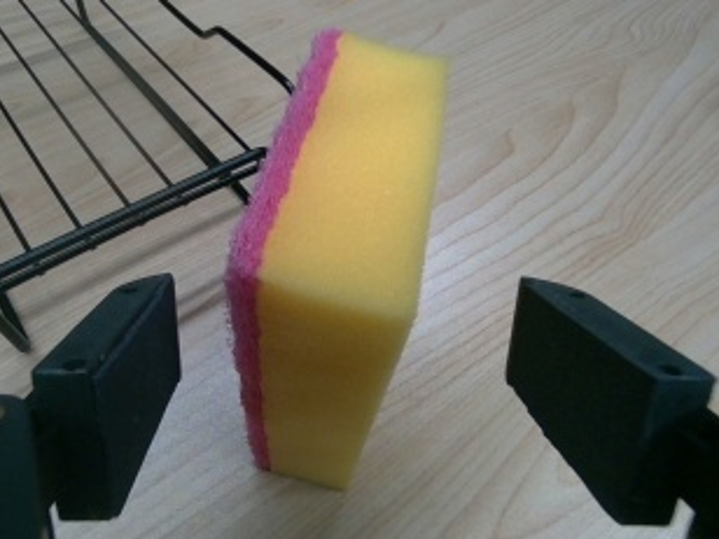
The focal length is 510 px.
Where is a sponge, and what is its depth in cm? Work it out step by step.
Pixel: (344, 269)
Opposite edges: (233, 232), (420, 283)
Apparent span = sqrt((420 - 233)^2 + (283 - 232)^2) = 194 px
True span: about 2.9 cm
Depth = focal length * true span / apparent span = 510 * 2.9 / 194 = 7.6 cm
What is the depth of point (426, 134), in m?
0.09
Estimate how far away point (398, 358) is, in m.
0.08
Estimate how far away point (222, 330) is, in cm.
19.2
